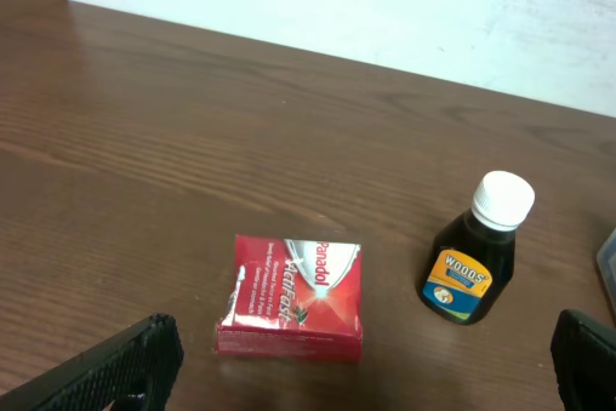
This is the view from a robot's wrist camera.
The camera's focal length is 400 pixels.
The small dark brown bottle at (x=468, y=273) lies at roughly 24.4 cm from the camera.
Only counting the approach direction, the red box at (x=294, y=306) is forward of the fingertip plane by 10.9 cm.
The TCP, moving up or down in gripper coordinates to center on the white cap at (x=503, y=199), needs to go 2.5 cm down.
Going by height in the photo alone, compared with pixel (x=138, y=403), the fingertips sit higher.
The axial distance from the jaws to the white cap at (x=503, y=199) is 12.0 cm.
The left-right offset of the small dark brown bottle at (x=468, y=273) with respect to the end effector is 7.0 cm right.
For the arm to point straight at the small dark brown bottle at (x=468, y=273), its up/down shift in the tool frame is 8.0 cm down.
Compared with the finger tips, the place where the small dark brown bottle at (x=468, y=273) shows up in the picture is higher.
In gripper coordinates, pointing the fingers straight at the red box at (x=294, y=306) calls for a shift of 3.7 cm left and 9.0 cm down.
